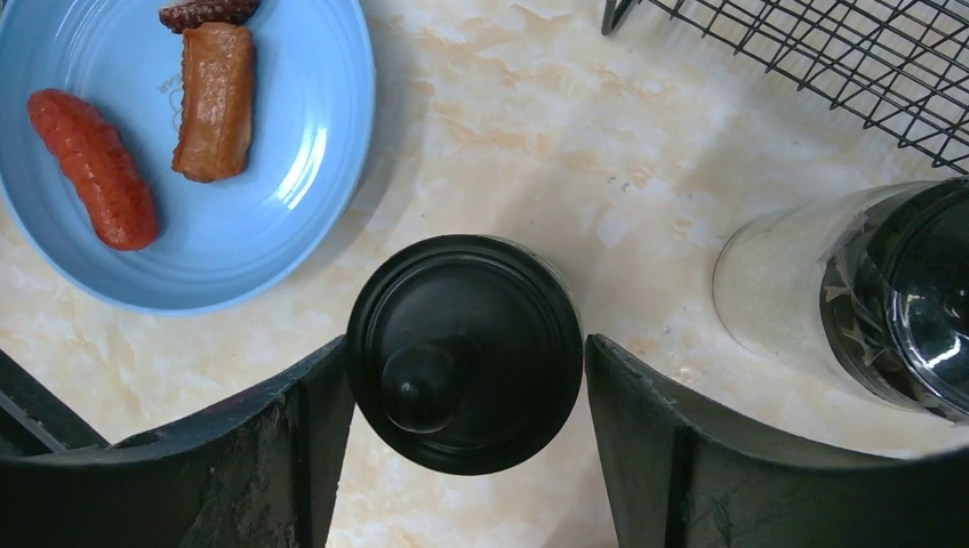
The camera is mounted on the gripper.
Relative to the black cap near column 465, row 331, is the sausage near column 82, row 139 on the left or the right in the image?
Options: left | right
left
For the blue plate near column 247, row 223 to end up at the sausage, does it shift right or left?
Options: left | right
left
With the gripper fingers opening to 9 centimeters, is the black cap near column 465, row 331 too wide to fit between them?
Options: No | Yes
No
